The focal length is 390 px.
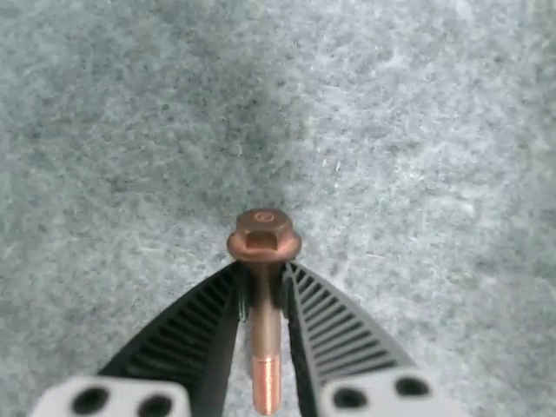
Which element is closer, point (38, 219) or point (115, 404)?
point (115, 404)

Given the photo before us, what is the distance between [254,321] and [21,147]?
10.2 centimetres

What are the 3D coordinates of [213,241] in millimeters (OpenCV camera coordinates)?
(-24, 12, 143)

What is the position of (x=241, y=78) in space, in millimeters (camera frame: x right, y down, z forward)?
(-13, -47, 142)

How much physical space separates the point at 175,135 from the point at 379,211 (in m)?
0.08

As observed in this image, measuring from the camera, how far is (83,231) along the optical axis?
141 mm

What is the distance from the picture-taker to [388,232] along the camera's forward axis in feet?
0.48

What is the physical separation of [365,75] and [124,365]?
12.1 cm

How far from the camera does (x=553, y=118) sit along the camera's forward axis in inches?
5.85

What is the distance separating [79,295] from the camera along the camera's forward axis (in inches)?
5.58

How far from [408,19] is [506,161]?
64mm

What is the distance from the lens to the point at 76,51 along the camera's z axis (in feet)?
0.46

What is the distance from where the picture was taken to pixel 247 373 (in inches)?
5.78

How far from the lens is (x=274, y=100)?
0.14 metres

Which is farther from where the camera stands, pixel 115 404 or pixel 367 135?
pixel 367 135

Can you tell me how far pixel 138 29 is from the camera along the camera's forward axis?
14.0cm

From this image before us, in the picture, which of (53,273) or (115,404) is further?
(53,273)
